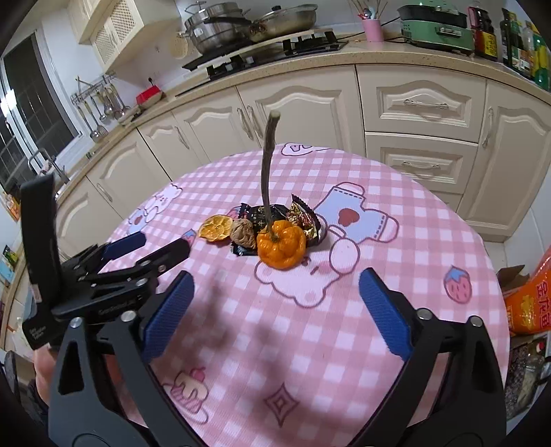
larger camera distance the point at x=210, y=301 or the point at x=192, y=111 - The point at x=192, y=111
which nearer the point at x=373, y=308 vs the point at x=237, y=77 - The point at x=373, y=308
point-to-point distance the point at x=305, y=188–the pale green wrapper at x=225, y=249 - Pale green wrapper not found
